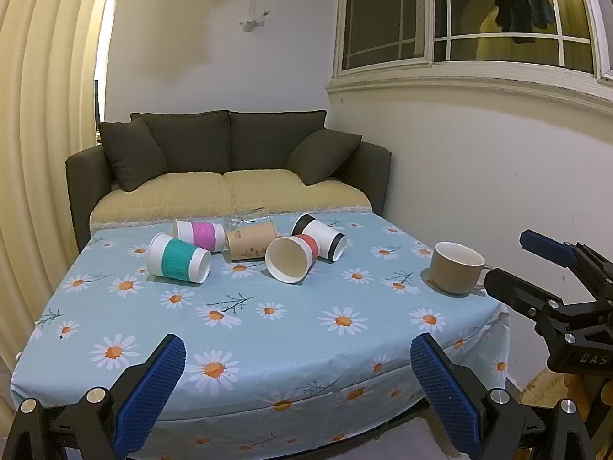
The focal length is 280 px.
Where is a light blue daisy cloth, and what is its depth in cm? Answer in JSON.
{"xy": [271, 318], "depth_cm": 37.4}
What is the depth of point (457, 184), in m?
0.834
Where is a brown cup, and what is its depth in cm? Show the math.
Location: (250, 240)
Endpoints: (251, 226), (253, 260)
Span in the image = √((253 − 251)² + (260 − 226)²) = 34 px
True span ≈ 6.1 cm
Distance = focal length × true span / span in the image = 280 × 6.1 / 34 = 50.2 cm
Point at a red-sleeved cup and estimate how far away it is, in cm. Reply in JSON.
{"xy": [292, 257], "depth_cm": 44.9}
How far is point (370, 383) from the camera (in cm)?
35.0
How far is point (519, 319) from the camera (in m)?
0.633
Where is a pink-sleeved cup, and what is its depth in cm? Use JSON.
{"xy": [200, 235], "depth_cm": 48.6}
